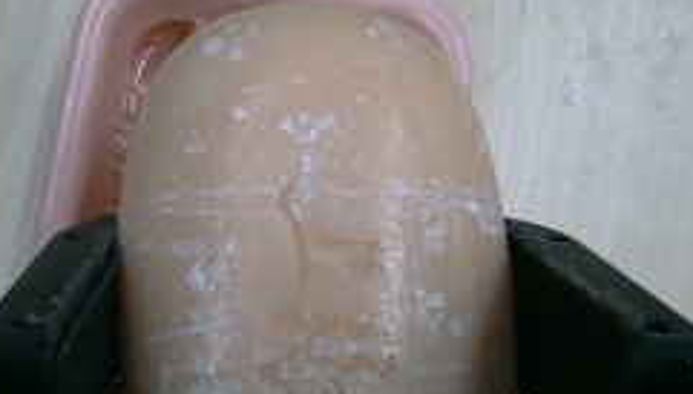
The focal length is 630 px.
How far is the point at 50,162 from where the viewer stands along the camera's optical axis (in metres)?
0.123

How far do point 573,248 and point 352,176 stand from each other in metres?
0.035

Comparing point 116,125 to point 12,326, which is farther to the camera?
point 116,125

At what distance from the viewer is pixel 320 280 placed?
0.240 ft

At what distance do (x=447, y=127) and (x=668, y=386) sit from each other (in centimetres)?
3.9

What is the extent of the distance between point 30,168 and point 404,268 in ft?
0.387

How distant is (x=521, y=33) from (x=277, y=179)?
0.120 metres

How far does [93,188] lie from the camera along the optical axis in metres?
0.128

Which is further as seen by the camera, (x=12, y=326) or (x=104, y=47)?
(x=104, y=47)

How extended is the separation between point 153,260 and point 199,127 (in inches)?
0.70

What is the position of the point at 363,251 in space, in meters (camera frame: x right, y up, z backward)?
(0.002, -0.007, -0.075)

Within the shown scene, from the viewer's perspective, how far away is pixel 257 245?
0.074 m

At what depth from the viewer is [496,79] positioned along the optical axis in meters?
0.172

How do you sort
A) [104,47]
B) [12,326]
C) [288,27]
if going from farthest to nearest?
[104,47]
[288,27]
[12,326]

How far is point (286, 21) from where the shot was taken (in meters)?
0.086

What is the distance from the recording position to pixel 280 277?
0.073m

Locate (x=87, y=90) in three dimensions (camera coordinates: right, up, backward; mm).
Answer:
(-55, 23, -126)

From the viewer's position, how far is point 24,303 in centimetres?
6.6

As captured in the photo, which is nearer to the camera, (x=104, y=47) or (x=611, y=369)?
(x=611, y=369)

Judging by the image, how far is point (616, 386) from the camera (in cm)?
7.3

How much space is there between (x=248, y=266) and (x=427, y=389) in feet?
0.084

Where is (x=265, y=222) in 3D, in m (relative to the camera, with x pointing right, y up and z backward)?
(-0.010, -0.003, -0.074)

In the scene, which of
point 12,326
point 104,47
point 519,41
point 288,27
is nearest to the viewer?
point 12,326
